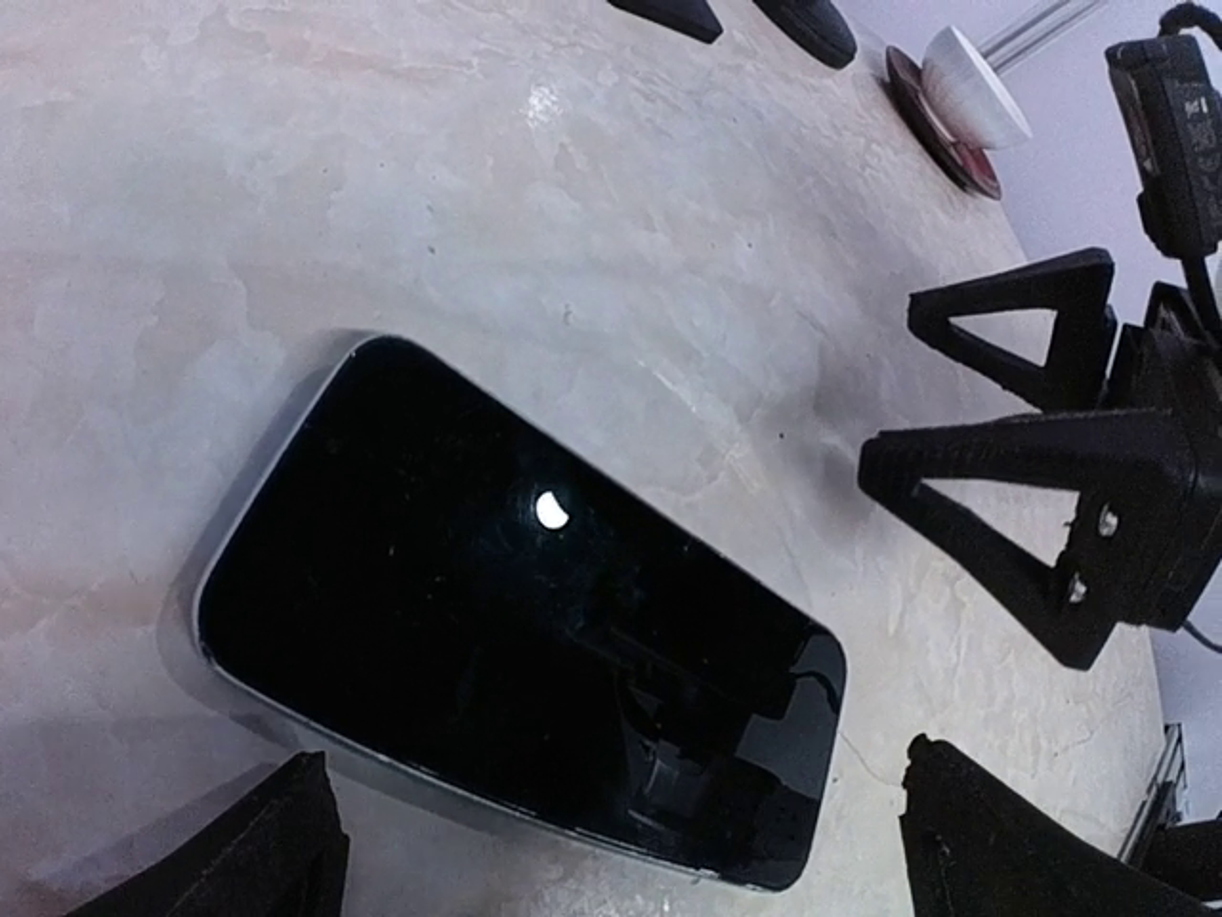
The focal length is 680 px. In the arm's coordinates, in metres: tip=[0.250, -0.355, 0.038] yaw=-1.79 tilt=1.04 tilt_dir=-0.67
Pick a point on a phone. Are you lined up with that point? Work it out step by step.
Phone: at (434, 583)
Going straight down, the gripper lands at: (545, 787)
Error right in the image ≈ -0.023 m
Error up in the image ≈ 0.035 m
Image right, in the arm's axes = (cos(yaw), sin(yaw)) = (cos(-1.79), sin(-1.79)) = (-0.217, -0.976)
Image up, in the arm's axes = (-sin(yaw), cos(yaw)) = (0.976, -0.217)
Move = error right · image right + error up · image up = -0.023 · (-0.217, -0.976) + 0.035 · (0.976, -0.217) = (0.039, 0.015) m
Target = tip + move = (0.250, -0.355) + (0.039, 0.015) = (0.289, -0.340) m
Distance to move = √(0.039² + 0.015²) = 0.042 m
Lined up (within 0.02 m)? 0.042 ≥ 0.02, so no
